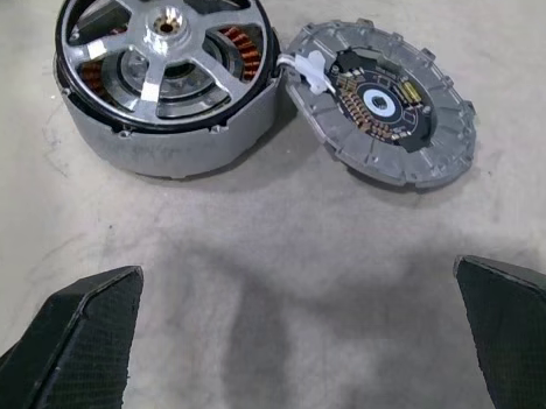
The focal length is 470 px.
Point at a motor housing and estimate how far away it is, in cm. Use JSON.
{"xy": [174, 143], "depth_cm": 16.8}
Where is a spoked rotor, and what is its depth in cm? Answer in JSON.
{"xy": [163, 58], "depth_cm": 17.8}
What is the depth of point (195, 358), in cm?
15.9
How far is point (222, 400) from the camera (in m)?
0.152
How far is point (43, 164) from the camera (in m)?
0.195
